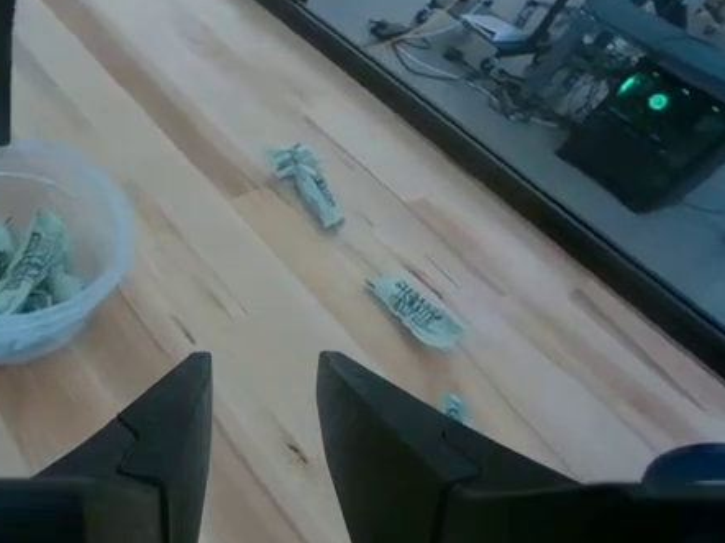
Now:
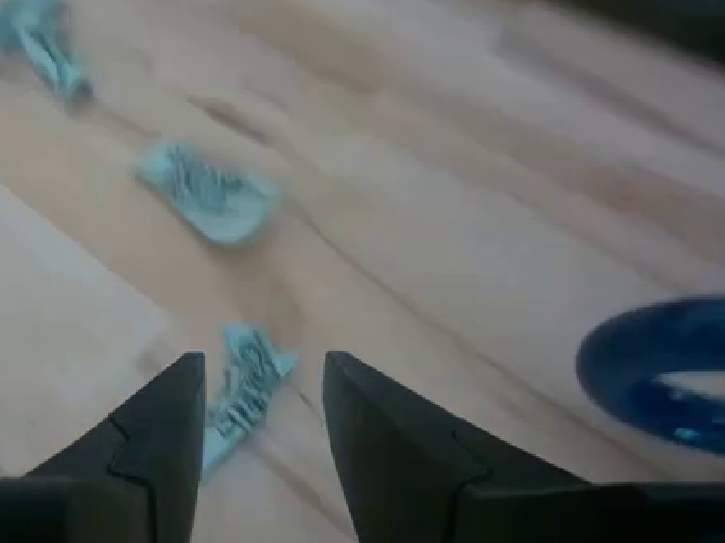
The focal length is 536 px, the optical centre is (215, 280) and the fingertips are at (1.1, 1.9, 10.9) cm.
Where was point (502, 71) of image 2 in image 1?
[577, 312]
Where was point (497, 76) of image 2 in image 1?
[574, 314]
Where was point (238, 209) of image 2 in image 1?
[437, 331]
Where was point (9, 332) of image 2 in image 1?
[287, 350]
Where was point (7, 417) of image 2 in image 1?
[279, 391]
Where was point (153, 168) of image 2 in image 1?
[384, 288]
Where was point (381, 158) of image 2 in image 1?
[511, 335]
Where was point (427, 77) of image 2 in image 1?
[535, 299]
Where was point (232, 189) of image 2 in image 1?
[435, 319]
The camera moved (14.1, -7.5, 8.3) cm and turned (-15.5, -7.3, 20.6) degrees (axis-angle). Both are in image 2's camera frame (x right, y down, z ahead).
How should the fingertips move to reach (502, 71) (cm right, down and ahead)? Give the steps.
Same point in image 1: (577, 312)
Lens distortion: small
Corrected for the turn = (577, 312) rotated by (15.5, 7.3, -20.6) degrees = (669, -3)
Parallax in x = 669 - 502 = 167 px
Pixels from centre = 669 - 215 = 454 px
Depth = (focal length * move right - pixels from centre * move ahead) / parallax = (536 * 14.1 - 454 * 8.3) / 167 = (7557.6 - 3768.2) / 167 = 3789.4 / 167 = 22.7 cm
Right of the camera: about 12.3 cm
Down from the camera: about -9.0 cm
From the fingertips = (right, down, depth) - fingertips = (12.3, -9.0, 22.7) - (1.1, 1.9, 10.9) = (11.2, -10.9, 11.8) cm
Between the fingers? no
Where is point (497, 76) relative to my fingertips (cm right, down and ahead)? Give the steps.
Same point in image 1: (574, 314)
Lens distortion: small
Corrected for the turn = (574, 314) rotated by (15.5, 7.3, -20.6) degrees = (665, 0)
Parallax in x = 665 - 497 = 168 px
Pixels from centre = 665 - 215 = 450 px
Depth = (focal length * move right - pixels from centre * move ahead) / parallax = (536 * 14.1 - 450 * 8.3) / 168 = (7557.6 - 3735) / 168 = 3822.6 / 168 = 22.8 cm
Right of the camera: about 12.2 cm
Down from the camera: about -8.8 cm
From the fingertips = (right, down, depth) - fingertips = (12.2, -8.8, 22.8) - (1.1, 1.9, 10.9) = (11.1, -10.7, 11.9) cm
Between the fingers? no
